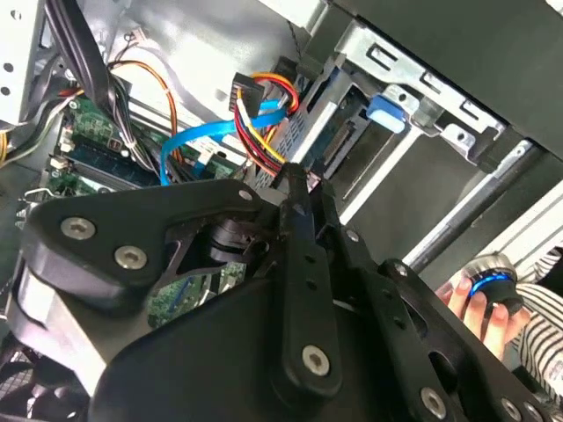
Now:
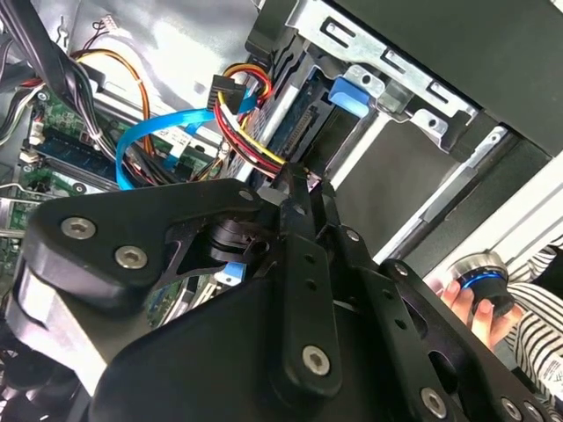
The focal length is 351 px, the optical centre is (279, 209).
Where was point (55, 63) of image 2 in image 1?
[103, 75]
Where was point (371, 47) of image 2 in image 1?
[411, 70]
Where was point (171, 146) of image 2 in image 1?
[198, 153]
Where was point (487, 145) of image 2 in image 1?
[512, 158]
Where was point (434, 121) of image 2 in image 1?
[462, 135]
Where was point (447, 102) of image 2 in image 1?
[477, 119]
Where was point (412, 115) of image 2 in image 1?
[442, 130]
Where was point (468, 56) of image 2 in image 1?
[500, 78]
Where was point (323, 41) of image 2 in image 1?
[367, 65]
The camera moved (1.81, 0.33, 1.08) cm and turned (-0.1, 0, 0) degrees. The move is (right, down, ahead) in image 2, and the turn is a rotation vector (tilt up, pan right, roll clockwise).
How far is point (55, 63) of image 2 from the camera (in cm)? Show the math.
Match in image 1: (103, 75)
Lens distortion: small
Without the rotation = (103, 75) rotated by (0.1, 0, 0) degrees = (103, 74)
Parallax in x = 103 - 55 = 48 px
Pixels from centre = 103 - 279 = -176 px
Depth = (focal length * move right - pixels from centre * move ahead) / parallax = (351 * 1.81 - (-176) * 1.08) / 48 = (635.31 - (-190.08)) / 48 = 825.39 / 48 = 17.2 cm
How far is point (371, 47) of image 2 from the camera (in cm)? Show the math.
Match in image 1: (411, 70)
Lens distortion: small
Without the rotation = (411, 70) rotated by (0.1, 0, 0) degrees = (411, 69)
Parallax in x = 411 - 371 = 40 px
Pixels from centre = 411 - 279 = 132 px
Depth = (focal length * move right - pixels from centre * move ahead) / parallax = (351 * 1.81 - 132 * 1.08) / 40 = (635.31 - 142.56) / 40 = 492.75 / 40 = 12.3 cm
